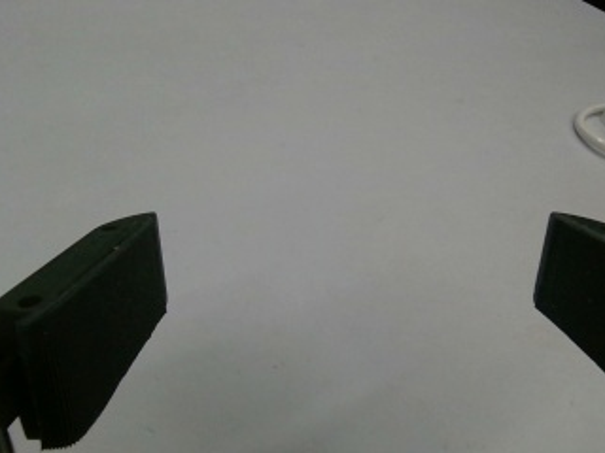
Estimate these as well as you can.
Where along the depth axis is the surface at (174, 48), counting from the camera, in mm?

299 millimetres.

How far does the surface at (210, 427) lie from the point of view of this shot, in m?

0.143 metres.

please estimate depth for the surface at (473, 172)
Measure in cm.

25.7 centimetres.

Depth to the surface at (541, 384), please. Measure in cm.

16.9 centimetres.

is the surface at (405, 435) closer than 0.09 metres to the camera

No.

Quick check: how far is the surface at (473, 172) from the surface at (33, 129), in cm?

25.5 centimetres.

